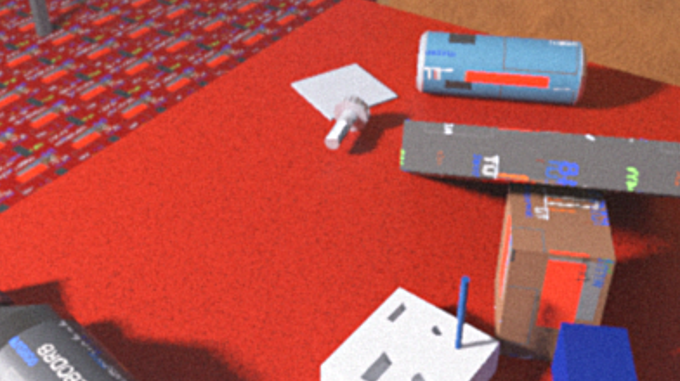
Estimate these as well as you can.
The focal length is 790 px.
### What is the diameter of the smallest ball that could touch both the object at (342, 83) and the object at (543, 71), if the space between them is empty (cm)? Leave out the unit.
1.9

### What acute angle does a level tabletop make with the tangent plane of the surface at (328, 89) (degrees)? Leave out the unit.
0

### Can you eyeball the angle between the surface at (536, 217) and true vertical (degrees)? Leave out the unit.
90

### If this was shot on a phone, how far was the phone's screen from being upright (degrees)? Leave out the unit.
38

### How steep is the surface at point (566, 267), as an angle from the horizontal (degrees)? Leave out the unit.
90

